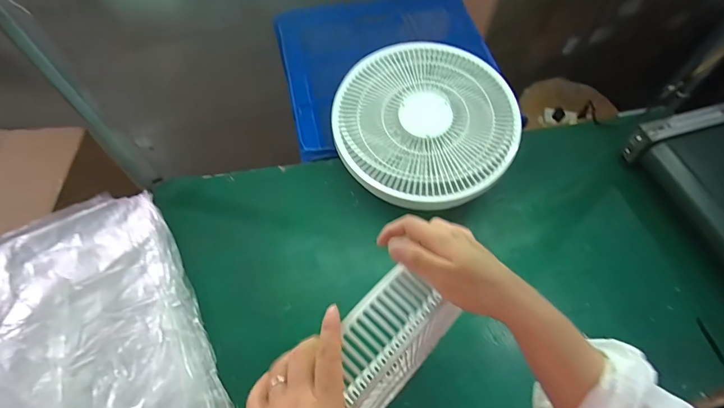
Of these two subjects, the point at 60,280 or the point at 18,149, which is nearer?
the point at 60,280

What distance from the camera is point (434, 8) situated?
1.104 metres

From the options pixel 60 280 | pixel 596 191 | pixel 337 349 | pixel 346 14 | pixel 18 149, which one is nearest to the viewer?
pixel 337 349

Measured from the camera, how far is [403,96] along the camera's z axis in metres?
0.754

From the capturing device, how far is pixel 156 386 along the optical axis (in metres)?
0.601

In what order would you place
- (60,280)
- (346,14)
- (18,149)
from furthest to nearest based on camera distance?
1. (18,149)
2. (346,14)
3. (60,280)

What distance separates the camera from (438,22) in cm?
108.2

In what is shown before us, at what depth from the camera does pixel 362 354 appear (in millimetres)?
598

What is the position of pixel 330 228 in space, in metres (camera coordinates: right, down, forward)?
(-0.061, 0.048, 0.753)

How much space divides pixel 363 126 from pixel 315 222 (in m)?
0.212

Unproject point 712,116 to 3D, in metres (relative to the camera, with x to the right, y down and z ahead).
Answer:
(0.757, -0.190, 0.828)

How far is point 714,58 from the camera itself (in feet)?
2.646

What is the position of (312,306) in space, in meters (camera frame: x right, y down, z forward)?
(-0.088, 0.184, 0.688)

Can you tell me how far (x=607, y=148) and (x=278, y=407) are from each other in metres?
0.840

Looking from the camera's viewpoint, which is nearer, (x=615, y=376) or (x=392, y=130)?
(x=615, y=376)

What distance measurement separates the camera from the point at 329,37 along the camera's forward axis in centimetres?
105.4

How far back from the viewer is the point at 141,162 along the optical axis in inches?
29.18

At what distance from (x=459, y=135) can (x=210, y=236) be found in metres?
0.523

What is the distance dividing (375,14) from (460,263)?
0.988 m

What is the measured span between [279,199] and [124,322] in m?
0.349

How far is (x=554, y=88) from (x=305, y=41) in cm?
77.9

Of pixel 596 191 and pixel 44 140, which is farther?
pixel 44 140

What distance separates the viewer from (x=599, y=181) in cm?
81.6
